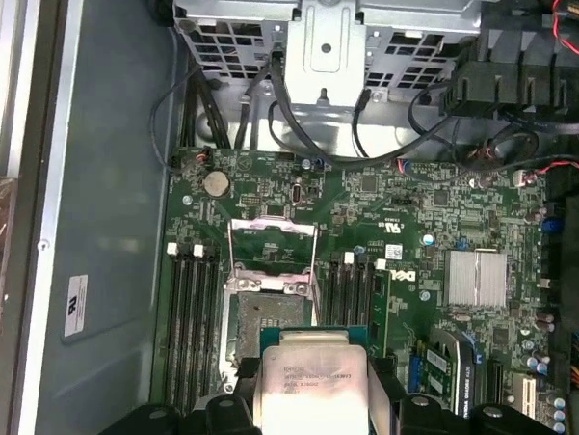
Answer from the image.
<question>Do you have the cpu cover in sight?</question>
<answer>yes</answer>
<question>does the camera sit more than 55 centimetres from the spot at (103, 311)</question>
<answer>no</answer>
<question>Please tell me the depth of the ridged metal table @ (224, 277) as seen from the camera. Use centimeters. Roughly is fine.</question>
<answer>ridged metal table not found</answer>
